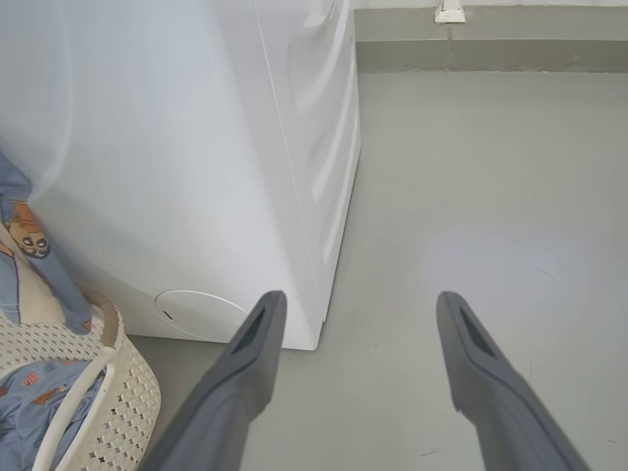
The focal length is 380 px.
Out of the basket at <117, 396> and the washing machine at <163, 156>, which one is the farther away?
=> the basket
